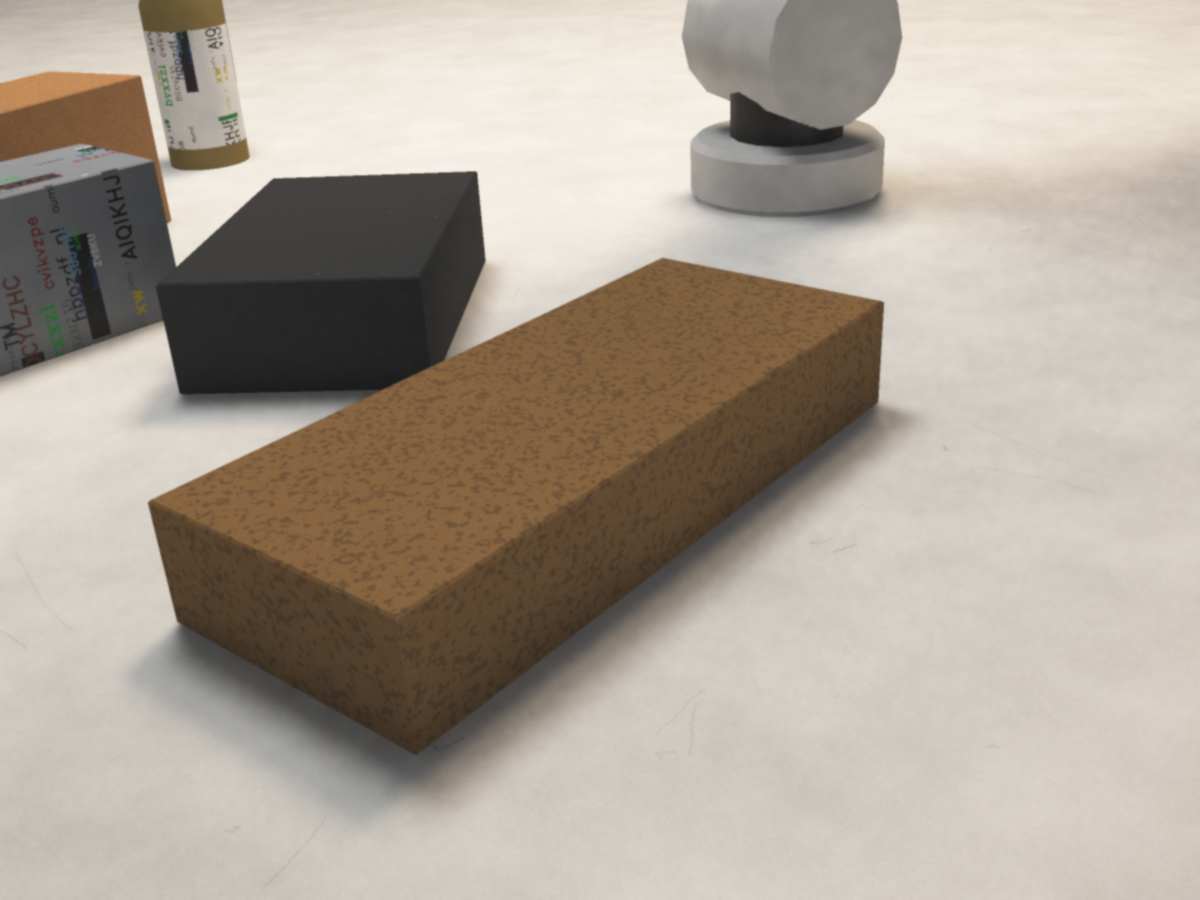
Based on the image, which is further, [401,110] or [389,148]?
[401,110]

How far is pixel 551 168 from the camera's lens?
832mm

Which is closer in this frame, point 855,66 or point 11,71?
point 855,66

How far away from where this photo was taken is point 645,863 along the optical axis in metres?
0.278

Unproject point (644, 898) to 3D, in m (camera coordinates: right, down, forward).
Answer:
(0.010, 0.097, 0.269)

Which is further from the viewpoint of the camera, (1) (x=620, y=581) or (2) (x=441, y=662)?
(1) (x=620, y=581)

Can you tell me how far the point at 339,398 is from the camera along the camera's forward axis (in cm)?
51.3

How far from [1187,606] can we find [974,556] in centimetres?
6.1

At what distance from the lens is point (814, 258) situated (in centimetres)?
64.1

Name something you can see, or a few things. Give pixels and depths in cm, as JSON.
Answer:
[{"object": "box", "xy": [327, 285], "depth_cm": 49.7}]

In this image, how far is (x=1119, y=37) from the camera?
116.3cm

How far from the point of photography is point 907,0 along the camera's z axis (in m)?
1.443

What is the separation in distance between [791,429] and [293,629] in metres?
0.188

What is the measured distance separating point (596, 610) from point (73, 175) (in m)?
0.352

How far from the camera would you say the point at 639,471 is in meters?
0.361

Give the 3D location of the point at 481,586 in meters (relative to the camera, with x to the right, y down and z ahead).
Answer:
(-0.030, 0.035, 0.316)

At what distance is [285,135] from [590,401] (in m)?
0.657

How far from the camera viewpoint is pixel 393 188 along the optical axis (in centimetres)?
61.6
